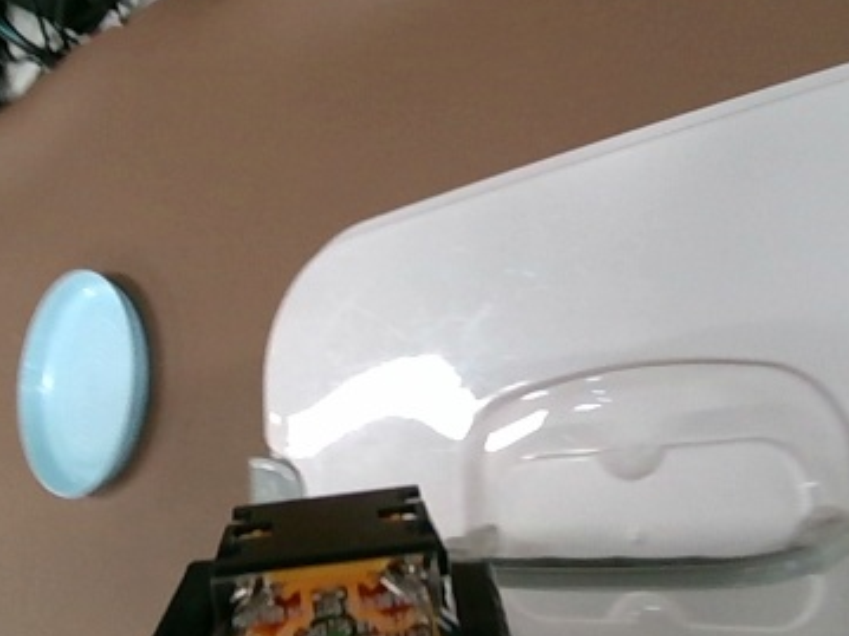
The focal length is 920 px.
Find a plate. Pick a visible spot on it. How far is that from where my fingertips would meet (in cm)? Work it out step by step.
Where the fingertips would meet: at (340, 608), depth ≈ 16.4 cm
Plate: at (81, 384), depth ≈ 74.7 cm
Forward = object depth - fingertip depth = 74.7 - 16.4 = 58.3 cm
Right of the fingertips ≈ -25.0 cm
Down from the fingertips ≈ 2.9 cm
Distance = √(forward² + right² + down²) = √(58.3² + (-25.0)² + 2.9²) = 63.5 cm
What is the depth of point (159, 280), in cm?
71.0
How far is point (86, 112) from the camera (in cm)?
82.3
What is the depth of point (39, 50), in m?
0.884
